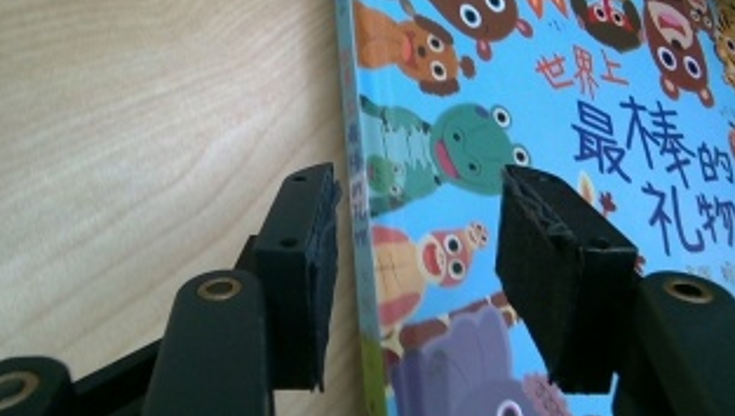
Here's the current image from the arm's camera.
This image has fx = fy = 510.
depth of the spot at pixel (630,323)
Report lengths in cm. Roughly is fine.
The depth is 7 centimetres.

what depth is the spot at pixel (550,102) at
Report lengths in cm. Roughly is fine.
About 18 centimetres.

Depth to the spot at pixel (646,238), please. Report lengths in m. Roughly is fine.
Close to 0.18 metres.

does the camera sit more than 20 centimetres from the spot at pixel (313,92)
No

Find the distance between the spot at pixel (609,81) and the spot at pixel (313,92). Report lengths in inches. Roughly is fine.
Just about 5 inches.

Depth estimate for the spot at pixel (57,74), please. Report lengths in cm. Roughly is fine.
Roughly 13 centimetres.

